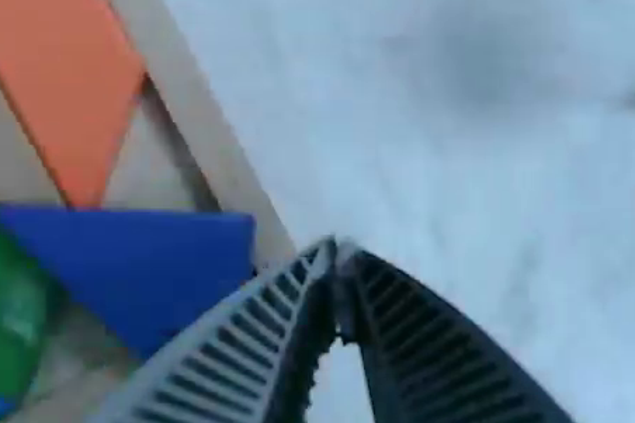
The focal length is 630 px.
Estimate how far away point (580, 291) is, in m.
0.164
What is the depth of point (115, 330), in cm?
12.5
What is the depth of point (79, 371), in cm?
13.1
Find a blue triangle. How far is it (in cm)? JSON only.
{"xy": [138, 257], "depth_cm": 12.5}
